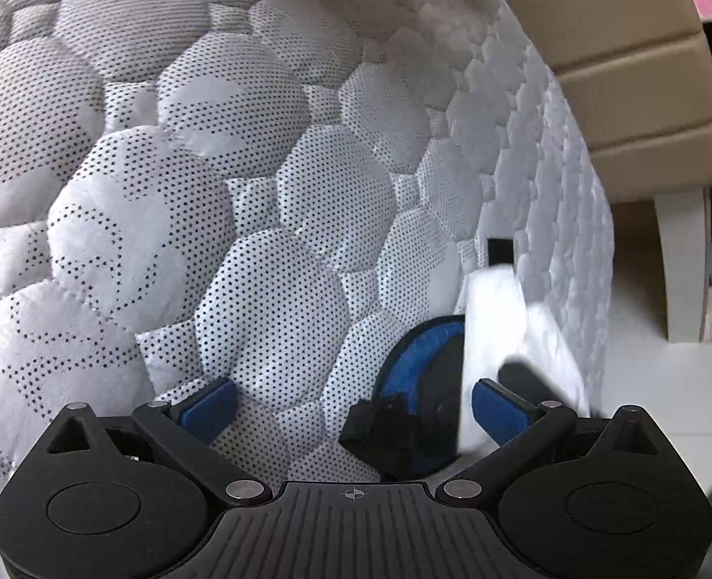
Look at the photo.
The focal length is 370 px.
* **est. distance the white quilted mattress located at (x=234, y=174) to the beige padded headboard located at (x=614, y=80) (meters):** 0.679
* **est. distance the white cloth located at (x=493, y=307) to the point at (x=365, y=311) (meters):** 0.069
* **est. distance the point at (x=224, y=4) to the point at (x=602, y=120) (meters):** 0.692
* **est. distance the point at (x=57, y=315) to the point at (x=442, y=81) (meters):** 0.288
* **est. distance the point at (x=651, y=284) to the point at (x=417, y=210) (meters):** 1.702
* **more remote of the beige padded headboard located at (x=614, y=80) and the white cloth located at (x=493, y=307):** beige padded headboard
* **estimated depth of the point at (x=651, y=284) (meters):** 1.301
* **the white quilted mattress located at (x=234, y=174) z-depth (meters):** 0.146
